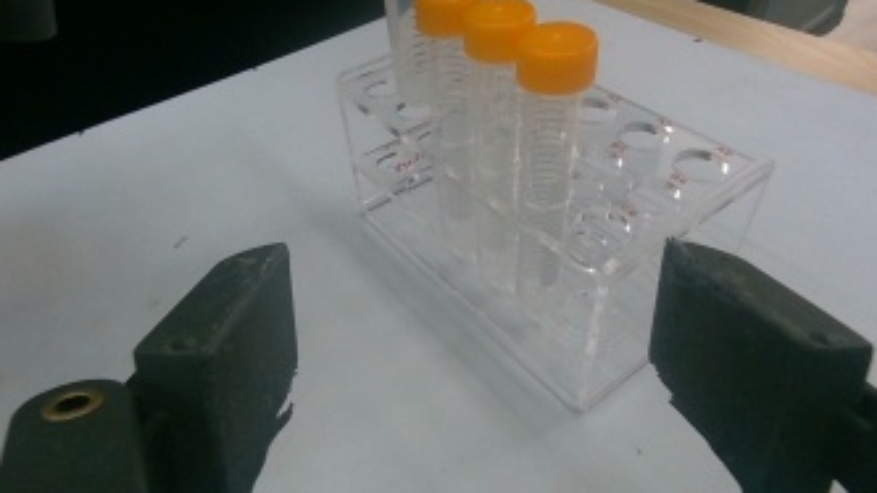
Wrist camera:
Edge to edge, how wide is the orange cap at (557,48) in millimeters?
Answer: 20 mm.
